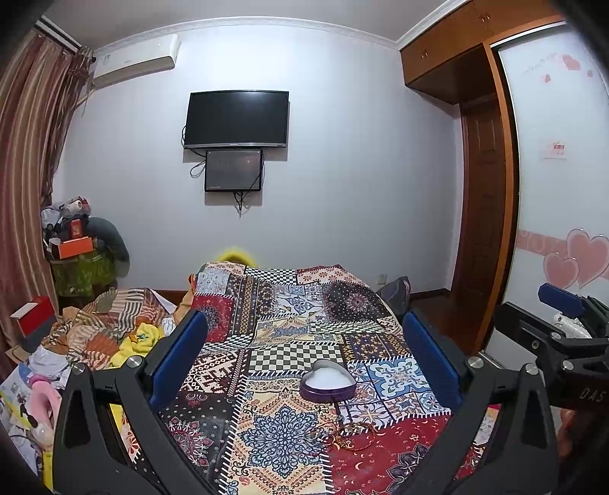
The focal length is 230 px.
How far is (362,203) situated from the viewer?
5.811 ft

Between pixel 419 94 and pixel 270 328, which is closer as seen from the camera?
pixel 270 328

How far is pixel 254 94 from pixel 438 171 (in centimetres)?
172.4

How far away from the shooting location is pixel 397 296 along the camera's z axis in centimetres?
165.7

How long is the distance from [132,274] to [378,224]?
2069mm

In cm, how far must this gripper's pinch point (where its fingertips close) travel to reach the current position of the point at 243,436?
29.8

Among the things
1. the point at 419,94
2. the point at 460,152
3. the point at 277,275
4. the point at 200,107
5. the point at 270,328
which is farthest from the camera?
the point at 460,152

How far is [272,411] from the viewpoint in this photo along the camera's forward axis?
32.4cm

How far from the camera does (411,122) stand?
171.5 centimetres

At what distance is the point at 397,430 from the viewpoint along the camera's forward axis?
0.246 meters

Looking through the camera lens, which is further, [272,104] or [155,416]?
[272,104]

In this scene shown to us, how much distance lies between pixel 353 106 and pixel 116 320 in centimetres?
208.8

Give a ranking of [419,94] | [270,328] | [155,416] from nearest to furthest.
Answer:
[155,416], [270,328], [419,94]

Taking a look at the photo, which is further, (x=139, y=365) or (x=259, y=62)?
(x=259, y=62)

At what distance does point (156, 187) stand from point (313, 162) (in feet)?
3.903

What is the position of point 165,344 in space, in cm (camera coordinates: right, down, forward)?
(-5.8, 4.1, 7.8)

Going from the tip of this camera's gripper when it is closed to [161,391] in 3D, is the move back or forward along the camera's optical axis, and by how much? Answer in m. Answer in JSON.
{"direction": "back", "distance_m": 0.070}

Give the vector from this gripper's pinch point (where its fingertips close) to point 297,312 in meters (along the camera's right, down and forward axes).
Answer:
(-0.027, 0.205, 0.693)

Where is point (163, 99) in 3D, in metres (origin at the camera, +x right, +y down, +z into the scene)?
(-1.097, -1.132, 1.296)

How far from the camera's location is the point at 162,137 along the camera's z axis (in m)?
1.369

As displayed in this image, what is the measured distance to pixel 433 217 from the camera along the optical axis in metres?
1.938

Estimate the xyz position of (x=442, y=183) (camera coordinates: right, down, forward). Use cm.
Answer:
(130.6, -59.1, 189.1)

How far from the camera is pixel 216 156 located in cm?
142.8

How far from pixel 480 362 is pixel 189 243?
176.8cm

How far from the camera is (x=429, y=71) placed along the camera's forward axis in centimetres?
128.2

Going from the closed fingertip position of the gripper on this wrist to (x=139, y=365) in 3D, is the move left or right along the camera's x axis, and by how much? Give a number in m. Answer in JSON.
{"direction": "left", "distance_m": 0.060}

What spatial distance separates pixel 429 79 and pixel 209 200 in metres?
2.053
